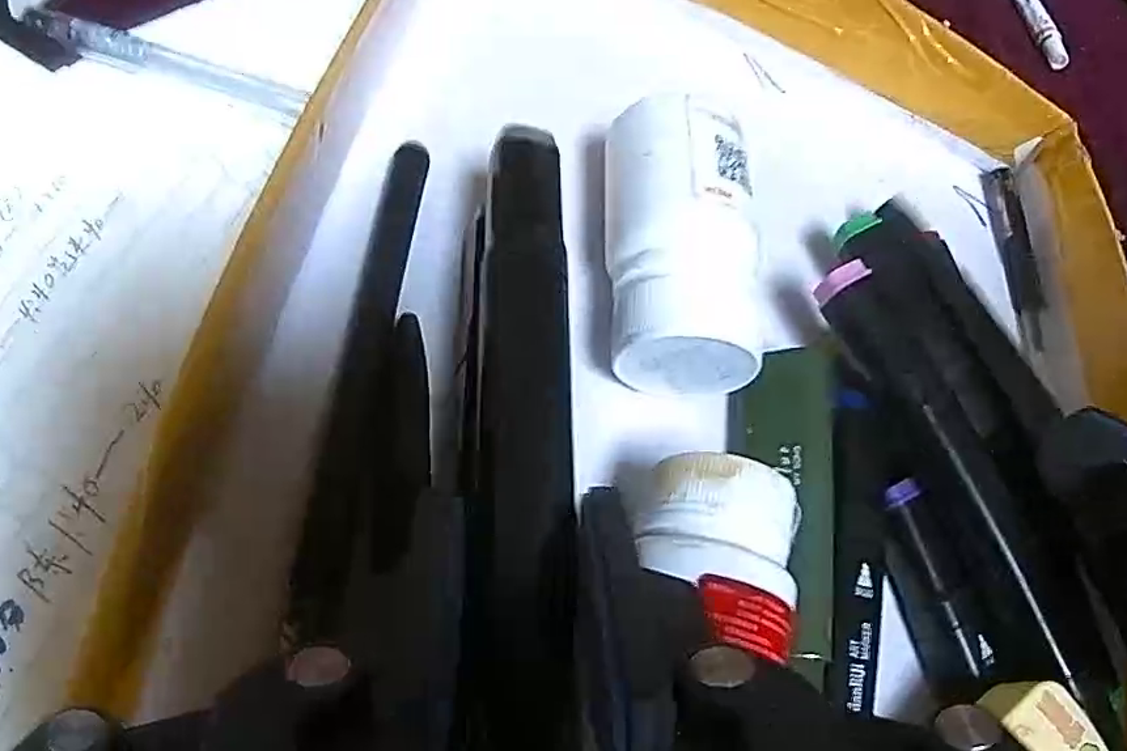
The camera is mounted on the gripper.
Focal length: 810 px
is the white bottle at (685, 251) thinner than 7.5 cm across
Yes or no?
Yes.
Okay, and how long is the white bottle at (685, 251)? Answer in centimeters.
About 6.4 cm.
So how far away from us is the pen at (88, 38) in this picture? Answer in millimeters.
About 168 mm.
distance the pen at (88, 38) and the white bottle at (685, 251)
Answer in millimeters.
About 147 mm.
